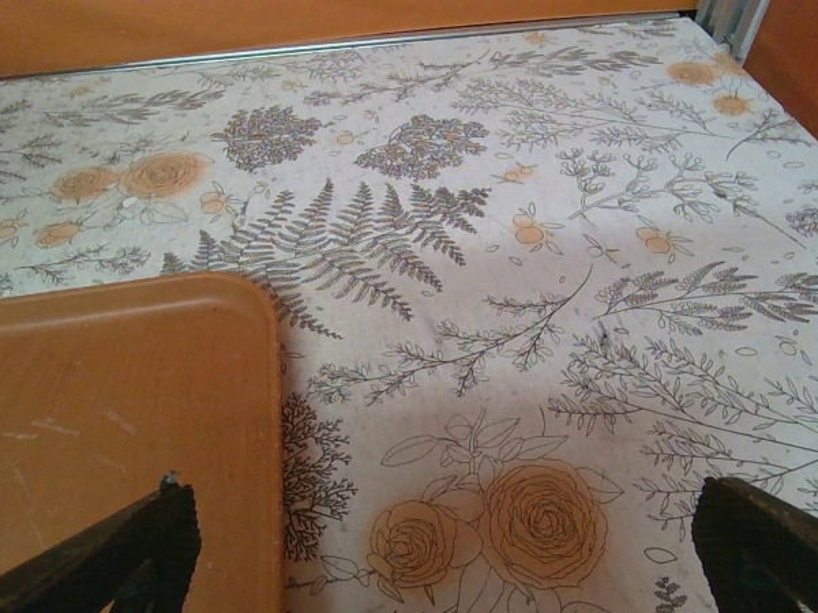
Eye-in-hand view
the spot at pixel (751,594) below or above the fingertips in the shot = below
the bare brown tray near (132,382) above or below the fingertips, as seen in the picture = above
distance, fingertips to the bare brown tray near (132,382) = 6 inches
